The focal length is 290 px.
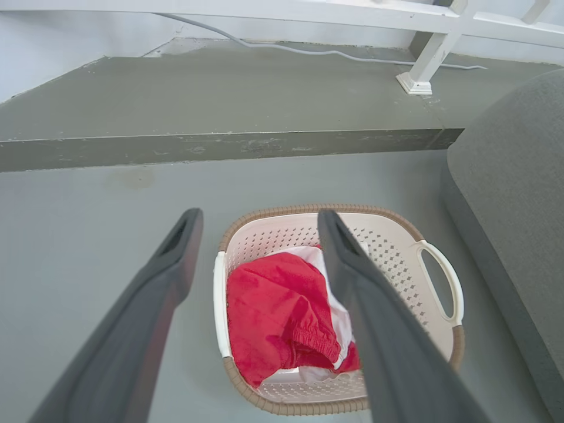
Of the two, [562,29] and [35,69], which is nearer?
[35,69]

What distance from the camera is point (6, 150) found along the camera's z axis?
1.443 ft

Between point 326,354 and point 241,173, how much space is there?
366mm

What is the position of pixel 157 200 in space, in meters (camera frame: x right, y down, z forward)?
(-0.234, -0.022, 0.521)

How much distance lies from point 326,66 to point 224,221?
0.503 metres

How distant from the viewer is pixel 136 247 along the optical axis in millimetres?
467

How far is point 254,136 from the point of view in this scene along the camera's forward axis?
1.874 ft

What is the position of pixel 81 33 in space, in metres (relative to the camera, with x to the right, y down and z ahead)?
(-0.405, -0.363, 0.521)

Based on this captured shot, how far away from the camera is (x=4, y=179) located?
1.545 ft

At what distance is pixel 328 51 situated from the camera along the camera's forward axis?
0.750 meters

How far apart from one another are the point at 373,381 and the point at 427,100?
835 millimetres

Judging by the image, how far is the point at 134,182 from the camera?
1.738 feet

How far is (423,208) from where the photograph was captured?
649 millimetres

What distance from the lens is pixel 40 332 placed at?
0.373 meters

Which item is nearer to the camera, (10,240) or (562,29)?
(10,240)

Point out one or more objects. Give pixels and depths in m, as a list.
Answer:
- basket [391,247]: 0.467 m

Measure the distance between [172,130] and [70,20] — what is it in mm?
294

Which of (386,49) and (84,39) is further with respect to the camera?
(386,49)
